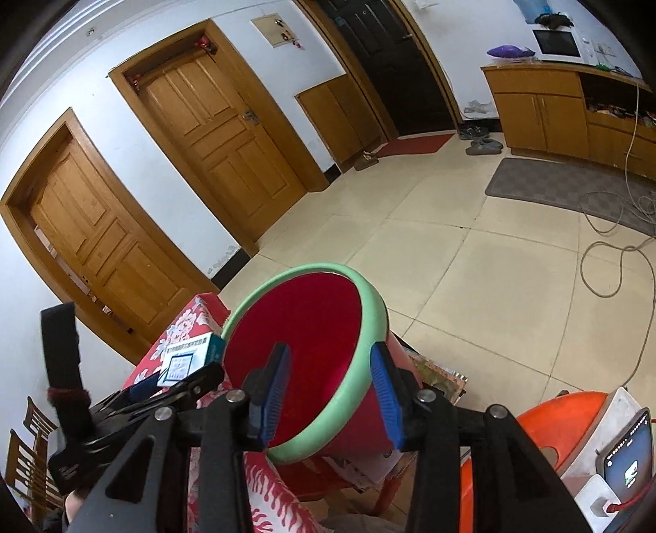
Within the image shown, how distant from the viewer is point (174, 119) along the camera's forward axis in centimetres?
140.7

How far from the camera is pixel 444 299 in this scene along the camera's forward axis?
0.808 meters

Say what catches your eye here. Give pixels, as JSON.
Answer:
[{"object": "orange stool", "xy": [545, 427]}, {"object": "phone", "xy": [627, 459]}]

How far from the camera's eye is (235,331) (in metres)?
0.347

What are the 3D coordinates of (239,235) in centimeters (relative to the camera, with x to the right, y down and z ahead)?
(-69.8, -38.1, 184.3)

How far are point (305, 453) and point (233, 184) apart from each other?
215.2cm

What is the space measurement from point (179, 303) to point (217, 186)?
3.396 ft

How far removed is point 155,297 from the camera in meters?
1.766

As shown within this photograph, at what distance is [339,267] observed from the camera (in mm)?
284

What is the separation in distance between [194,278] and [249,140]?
1.276 meters

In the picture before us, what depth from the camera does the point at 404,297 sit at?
0.913 meters

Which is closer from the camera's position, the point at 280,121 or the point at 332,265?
the point at 332,265

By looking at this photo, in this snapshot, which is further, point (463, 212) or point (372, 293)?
point (463, 212)

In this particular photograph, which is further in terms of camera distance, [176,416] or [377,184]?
[377,184]

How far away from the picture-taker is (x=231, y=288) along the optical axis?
179.2 centimetres

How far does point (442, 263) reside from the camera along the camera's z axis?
91.7 centimetres

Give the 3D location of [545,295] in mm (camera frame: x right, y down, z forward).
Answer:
(686, 34, 579)

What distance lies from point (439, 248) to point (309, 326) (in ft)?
2.612
